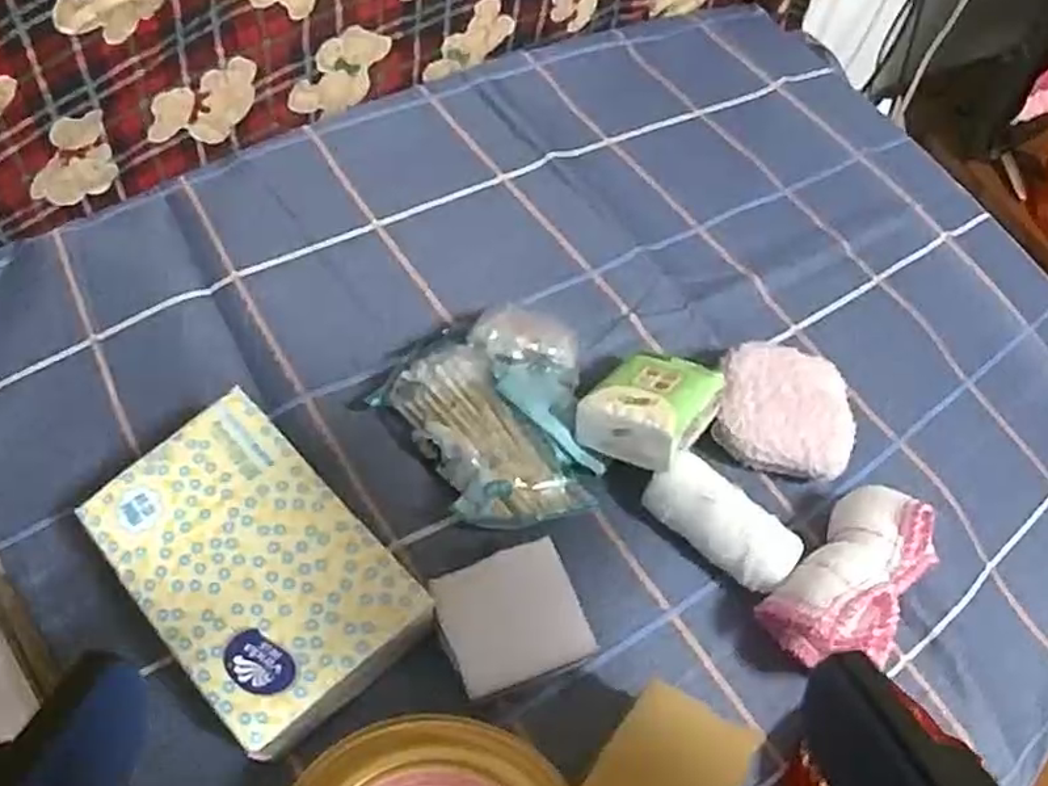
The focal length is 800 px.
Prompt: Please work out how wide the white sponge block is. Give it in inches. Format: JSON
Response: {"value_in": 2.3}

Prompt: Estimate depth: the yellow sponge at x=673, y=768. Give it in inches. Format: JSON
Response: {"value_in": 11.4}

